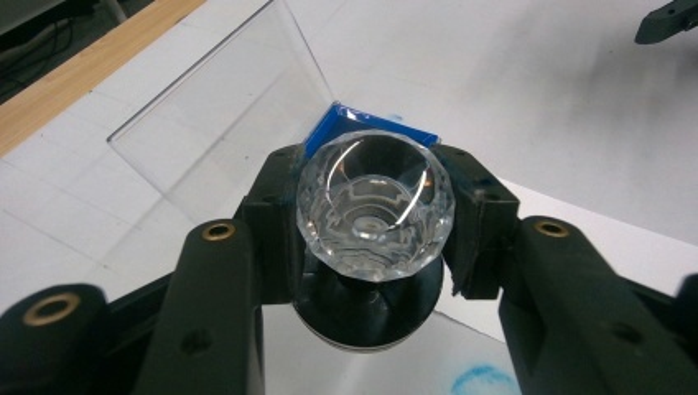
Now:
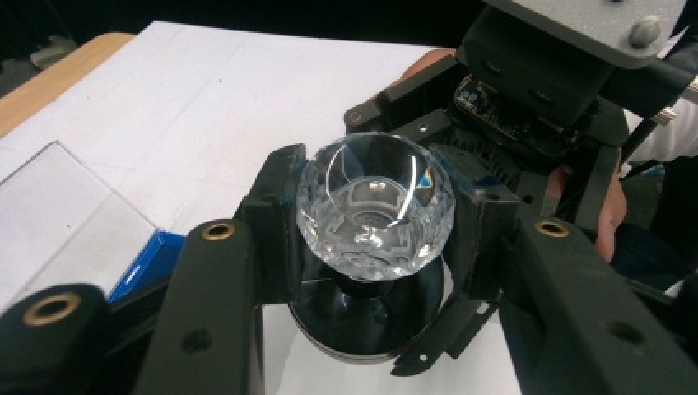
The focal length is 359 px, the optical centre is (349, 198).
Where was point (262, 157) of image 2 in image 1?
[423, 55]
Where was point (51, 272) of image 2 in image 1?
[240, 129]
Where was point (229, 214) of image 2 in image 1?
[394, 103]
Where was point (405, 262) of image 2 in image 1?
moved
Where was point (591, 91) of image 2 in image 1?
out of view
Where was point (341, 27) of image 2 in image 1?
out of view
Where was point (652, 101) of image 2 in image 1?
moved
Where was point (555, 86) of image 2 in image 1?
out of view
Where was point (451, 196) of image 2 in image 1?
moved
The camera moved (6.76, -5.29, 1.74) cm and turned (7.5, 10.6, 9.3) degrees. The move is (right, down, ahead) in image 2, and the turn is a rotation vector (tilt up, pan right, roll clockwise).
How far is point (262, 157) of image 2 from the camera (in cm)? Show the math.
Match in image 1: (423, 55)
Lens distortion: small
Without the rotation = (423, 55) rotated by (-7.5, -10.6, -9.3) degrees = (335, 104)
Parallax in x = 335 - 262 = 73 px
Pixels from centre = 335 - 349 = -14 px
Depth = (focal length * move right - pixels from centre * move ahead) / parallax = (359 * 6.76 - (-14) * 1.74) / 73 = (2426.84 - (-24.36)) / 73 = 2451.2 / 73 = 33.6 cm
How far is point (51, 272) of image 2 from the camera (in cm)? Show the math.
Match in image 1: (240, 129)
Lens distortion: small
Without the rotation = (240, 129) rotated by (-7.5, -10.6, -9.3) degrees = (158, 198)
Parallax in x = 158 - 51 = 107 px
Pixels from centre = 158 - 349 = -191 px
Depth = (focal length * move right - pixels from centre * move ahead) / parallax = (359 * 6.76 - (-191) * 1.74) / 107 = (2426.84 - (-332.34)) / 107 = 2759.18 / 107 = 25.8 cm
